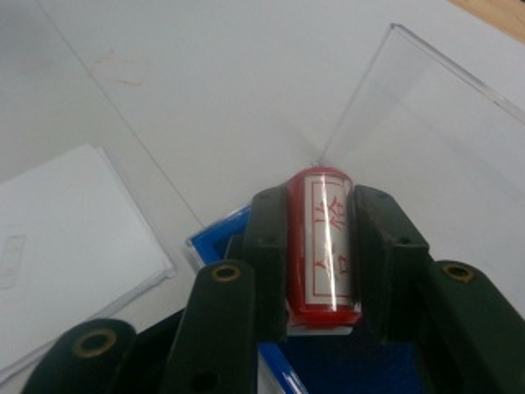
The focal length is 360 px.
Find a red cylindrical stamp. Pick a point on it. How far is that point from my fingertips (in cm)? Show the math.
Where the fingertips would meet: at (316, 224), depth: about 11.2 cm
Red cylindrical stamp: at (324, 307), depth: about 8.9 cm
Forward = object depth - fingertip depth = 8.9 - 11.2 = -2.3 cm
Right of the fingertips: about 0.0 cm
Down from the fingertips: about 1.9 cm
Total distance = sqrt(forward^2 + right^2 + down^2) = sqrt((-2.3)^2 + 0.0^2 + 1.9^2) = 3.0 cm
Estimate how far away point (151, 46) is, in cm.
28.2
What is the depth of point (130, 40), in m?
0.28
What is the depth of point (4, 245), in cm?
18.7
